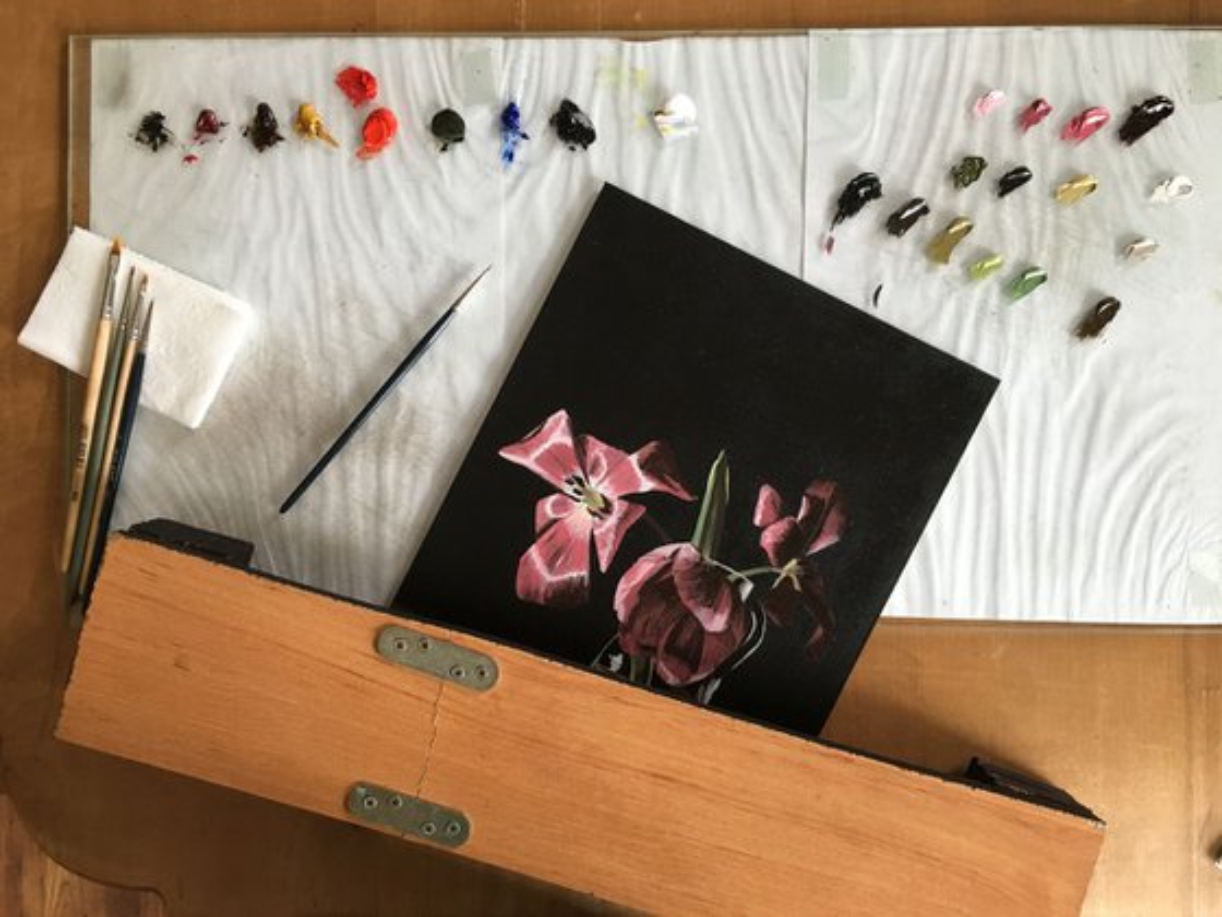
Find the depth of the folded cloth. Give it in cm. about 91.6 cm
what is distance of the black canvas painting to the camera
Give it in cm. about 91.0 cm
What's the camera depth reading for the surface at (1024, 3) (cm)? about 92.2 cm
Find the depth of the surface at (703, 608). Give it in cm. about 90.9 cm
If you stretched a string from the paintbrush at (90, 405) straight to the folded cloth at (171, 339), how long would it be (cm)? about 5.8 cm
Compute the depth of the paintbrush at (90, 405) in camera coordinates. Give it in cm. about 90.6 cm
